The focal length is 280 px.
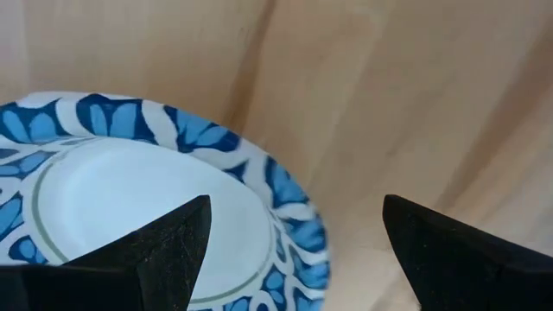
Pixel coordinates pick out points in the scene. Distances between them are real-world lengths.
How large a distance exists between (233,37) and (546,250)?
0.801ft

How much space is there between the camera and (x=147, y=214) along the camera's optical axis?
145 millimetres

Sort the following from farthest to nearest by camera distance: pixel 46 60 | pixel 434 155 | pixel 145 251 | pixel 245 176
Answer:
pixel 434 155 → pixel 46 60 → pixel 245 176 → pixel 145 251

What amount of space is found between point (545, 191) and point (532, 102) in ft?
0.212

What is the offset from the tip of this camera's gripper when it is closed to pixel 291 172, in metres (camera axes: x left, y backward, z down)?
(0.002, -0.036, -0.011)

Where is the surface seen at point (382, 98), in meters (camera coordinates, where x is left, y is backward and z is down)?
(-0.049, -0.127, -0.027)

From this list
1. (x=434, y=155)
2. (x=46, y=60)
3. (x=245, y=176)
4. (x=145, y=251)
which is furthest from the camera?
(x=434, y=155)

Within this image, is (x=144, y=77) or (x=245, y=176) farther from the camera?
(x=144, y=77)

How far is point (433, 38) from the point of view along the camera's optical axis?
0.377 feet

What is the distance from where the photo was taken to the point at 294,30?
111 millimetres

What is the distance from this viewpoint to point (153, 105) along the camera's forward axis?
0.078m

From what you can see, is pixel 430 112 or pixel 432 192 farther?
pixel 432 192

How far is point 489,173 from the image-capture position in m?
0.152

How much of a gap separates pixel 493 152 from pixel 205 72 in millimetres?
150

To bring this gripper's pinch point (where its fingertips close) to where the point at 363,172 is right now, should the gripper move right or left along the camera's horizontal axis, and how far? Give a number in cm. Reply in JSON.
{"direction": "right", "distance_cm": 3.6}

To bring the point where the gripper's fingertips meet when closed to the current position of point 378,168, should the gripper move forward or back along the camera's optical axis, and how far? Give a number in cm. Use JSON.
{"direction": "forward", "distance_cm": 3.7}

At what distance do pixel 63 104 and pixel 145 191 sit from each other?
69 millimetres

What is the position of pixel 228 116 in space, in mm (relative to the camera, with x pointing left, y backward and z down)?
(21, -128, -19)

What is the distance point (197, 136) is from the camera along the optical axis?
0.270 ft

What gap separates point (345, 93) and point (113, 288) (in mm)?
109

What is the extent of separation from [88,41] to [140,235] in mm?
85

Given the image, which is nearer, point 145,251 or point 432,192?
point 145,251

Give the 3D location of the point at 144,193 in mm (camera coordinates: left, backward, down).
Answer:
(64, -138, 18)

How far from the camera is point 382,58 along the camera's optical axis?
0.386 ft

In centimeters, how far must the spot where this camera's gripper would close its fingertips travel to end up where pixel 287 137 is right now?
3.8

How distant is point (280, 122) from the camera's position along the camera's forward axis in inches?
5.13

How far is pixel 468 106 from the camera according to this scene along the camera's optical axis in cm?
13.1
